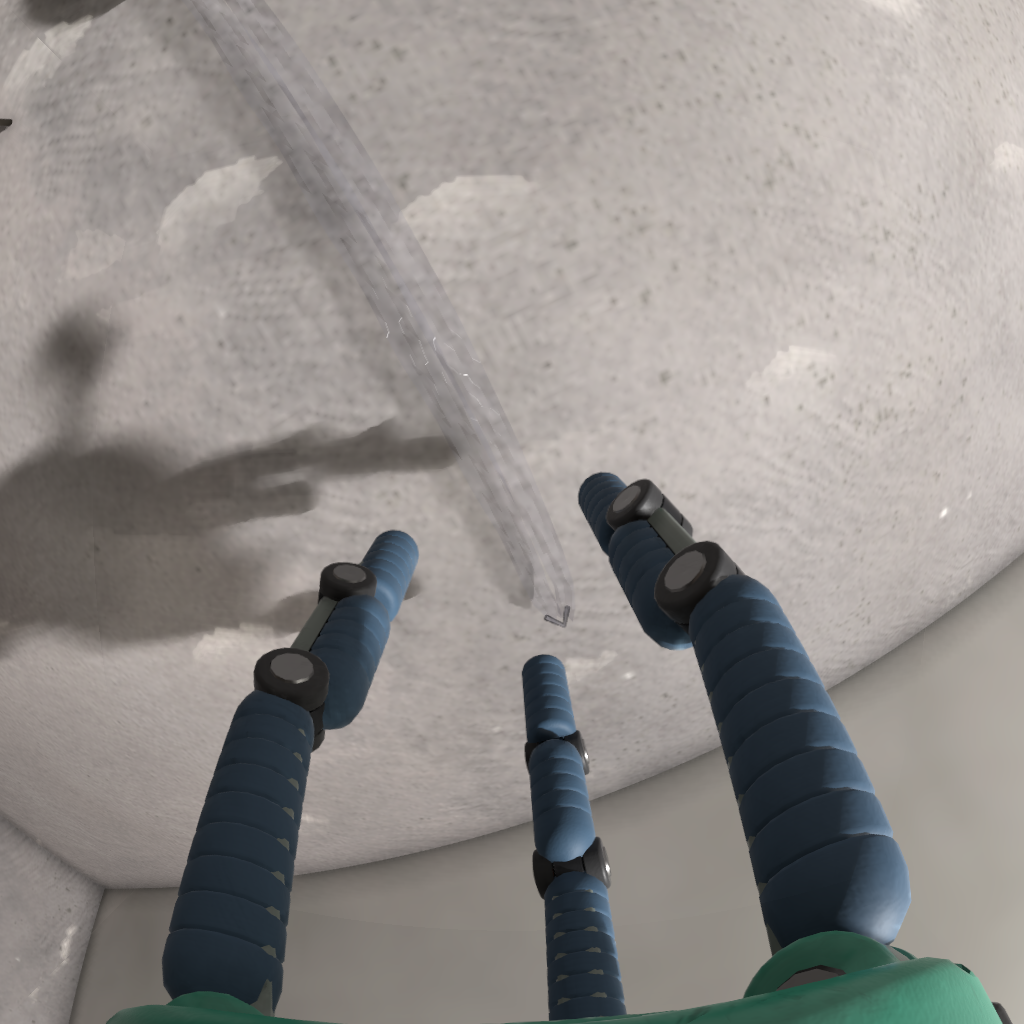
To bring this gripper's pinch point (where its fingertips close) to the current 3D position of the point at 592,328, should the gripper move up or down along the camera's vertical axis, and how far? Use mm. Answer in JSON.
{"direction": "up", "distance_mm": 106}

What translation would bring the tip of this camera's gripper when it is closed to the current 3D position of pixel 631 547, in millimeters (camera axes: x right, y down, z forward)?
(25, -18, -53)

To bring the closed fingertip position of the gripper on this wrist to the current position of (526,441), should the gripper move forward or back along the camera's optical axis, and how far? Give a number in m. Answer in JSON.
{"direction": "forward", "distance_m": 0.080}

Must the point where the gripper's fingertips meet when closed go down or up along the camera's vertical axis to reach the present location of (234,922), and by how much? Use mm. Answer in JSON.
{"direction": "down", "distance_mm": 24}

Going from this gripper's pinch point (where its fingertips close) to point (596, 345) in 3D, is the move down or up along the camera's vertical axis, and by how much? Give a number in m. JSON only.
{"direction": "up", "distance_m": 0.100}

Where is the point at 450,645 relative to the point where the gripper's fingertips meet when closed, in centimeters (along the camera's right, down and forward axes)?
(-3.6, 5.1, 13.3)

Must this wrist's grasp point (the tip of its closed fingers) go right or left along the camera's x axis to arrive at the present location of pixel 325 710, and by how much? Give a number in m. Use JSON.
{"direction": "left", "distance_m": 0.037}

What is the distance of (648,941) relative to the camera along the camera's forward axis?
0.904ft

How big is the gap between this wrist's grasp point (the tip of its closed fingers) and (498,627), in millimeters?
136

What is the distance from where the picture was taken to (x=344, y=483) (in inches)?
9.63

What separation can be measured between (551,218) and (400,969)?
0.523 metres

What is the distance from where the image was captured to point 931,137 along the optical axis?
0.178m

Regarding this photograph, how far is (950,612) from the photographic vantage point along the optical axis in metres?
0.350

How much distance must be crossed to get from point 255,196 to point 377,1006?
54.6 centimetres

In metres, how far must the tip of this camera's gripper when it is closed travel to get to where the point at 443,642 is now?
0.145

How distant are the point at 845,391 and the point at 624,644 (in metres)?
0.197

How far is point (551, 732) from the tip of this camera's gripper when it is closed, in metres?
0.045

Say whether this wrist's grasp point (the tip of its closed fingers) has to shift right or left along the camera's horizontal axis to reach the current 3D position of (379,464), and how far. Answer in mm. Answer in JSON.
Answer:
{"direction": "left", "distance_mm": 62}

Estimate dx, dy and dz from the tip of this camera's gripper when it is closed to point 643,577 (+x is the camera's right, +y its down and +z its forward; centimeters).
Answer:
(2.4, -1.3, -6.6)

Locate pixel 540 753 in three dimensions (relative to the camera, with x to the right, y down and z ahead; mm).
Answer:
(8, 69, 142)
